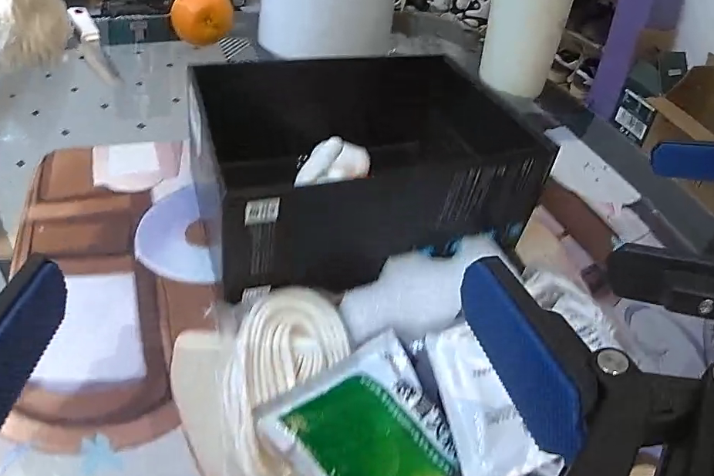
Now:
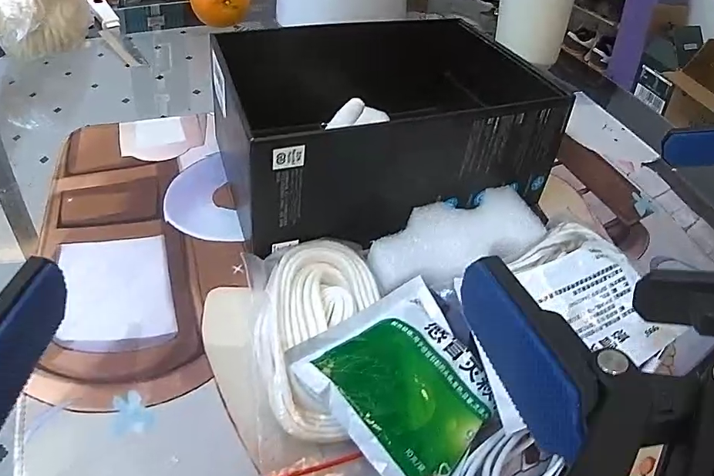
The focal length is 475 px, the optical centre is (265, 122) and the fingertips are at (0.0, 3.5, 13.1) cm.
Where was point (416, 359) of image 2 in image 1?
[383, 417]
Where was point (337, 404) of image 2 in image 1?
[302, 460]
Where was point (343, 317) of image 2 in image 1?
[312, 371]
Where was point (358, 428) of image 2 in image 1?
out of view
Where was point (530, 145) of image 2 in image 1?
[511, 194]
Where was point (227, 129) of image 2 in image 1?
[201, 166]
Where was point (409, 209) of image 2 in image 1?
[383, 257]
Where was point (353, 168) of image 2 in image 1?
[328, 217]
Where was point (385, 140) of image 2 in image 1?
[362, 192]
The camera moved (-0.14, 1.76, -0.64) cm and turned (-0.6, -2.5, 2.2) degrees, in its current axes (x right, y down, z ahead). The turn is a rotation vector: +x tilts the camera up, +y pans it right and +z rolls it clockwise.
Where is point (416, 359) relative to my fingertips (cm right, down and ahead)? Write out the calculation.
In image 1: (383, 417)
Lens distortion: too large to triangulate
Estimated depth ≈ 14.8 cm
Right of the camera ≈ 5.4 cm
Down from the camera ≈ 8.4 cm
Offset = (right, down, depth) − fingertips = (5.4, 8.4, 14.8) − (0.0, 3.5, 13.1) = (5.4, 4.9, 1.7) cm
Would the fingertips close on that exact spot? no
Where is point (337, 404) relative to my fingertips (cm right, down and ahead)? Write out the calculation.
In image 1: (302, 460)
Lens distortion: too large to triangulate
Estimated depth ≈ 13.6 cm
Right of the camera ≈ 2.4 cm
Down from the camera ≈ 9.3 cm
Offset = (right, down, depth) − fingertips = (2.4, 9.3, 13.6) − (0.0, 3.5, 13.1) = (2.4, 5.8, 0.5) cm
Would the fingertips close on that exact spot? no
